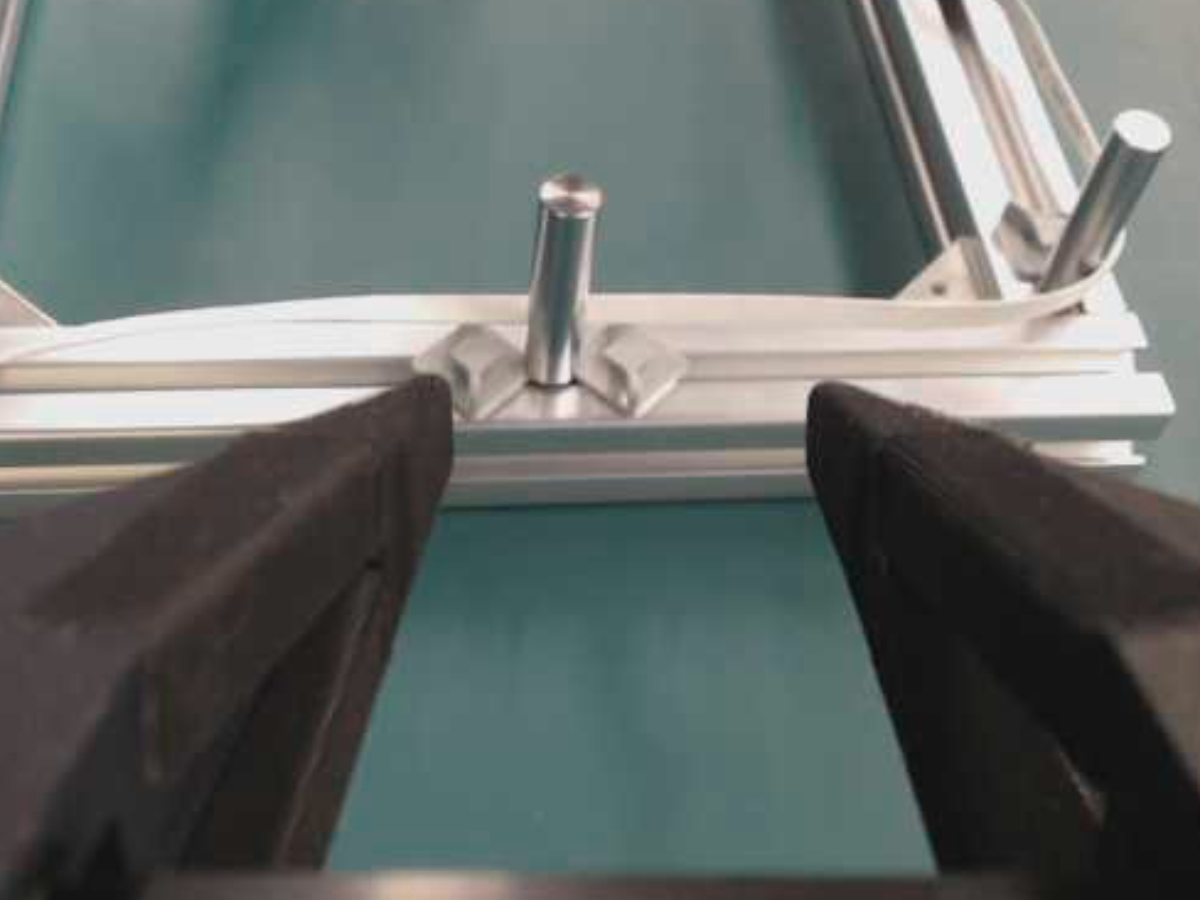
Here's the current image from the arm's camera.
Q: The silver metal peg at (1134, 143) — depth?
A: 31.6 cm
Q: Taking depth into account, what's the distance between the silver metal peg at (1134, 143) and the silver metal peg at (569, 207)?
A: 11.8 cm
